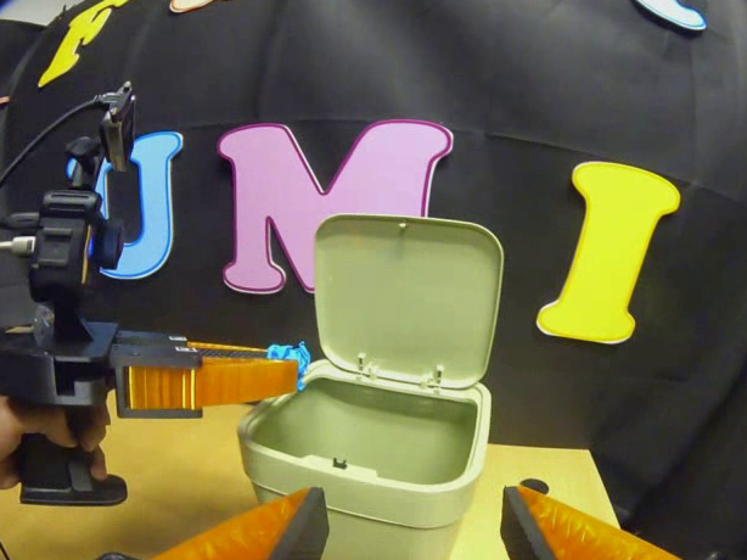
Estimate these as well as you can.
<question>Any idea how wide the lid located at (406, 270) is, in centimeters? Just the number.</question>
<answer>18.7</answer>
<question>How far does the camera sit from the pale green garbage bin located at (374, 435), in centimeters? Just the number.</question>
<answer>47.6</answer>
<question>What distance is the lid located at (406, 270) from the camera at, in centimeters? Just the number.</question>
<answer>37.0</answer>
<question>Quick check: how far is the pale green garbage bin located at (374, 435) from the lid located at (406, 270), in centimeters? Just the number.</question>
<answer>24.3</answer>
